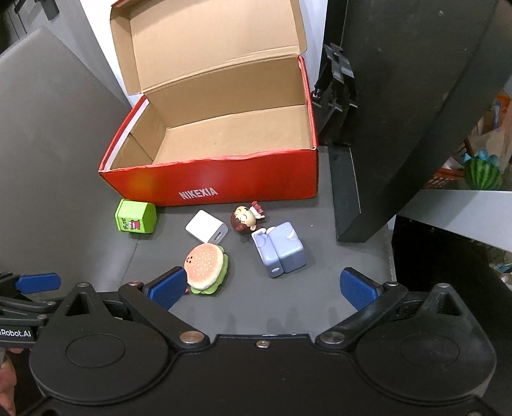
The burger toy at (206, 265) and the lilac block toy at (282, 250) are 9.1 cm apart.
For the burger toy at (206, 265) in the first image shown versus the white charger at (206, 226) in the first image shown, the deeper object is the white charger.
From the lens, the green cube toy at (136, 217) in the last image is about 32.3 cm away.
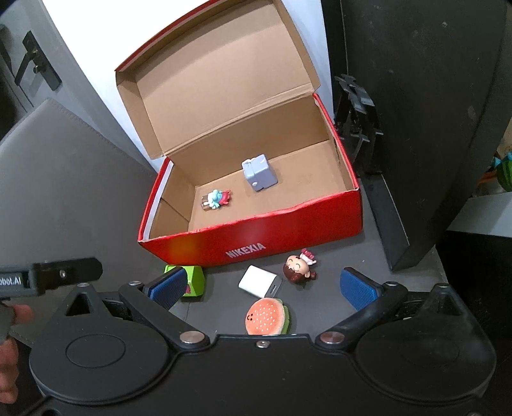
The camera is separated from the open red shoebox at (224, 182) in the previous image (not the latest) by 30.0 cm.
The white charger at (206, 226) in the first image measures 3.8 cm across.
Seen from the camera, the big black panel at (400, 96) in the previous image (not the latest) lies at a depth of 19.0 cm.
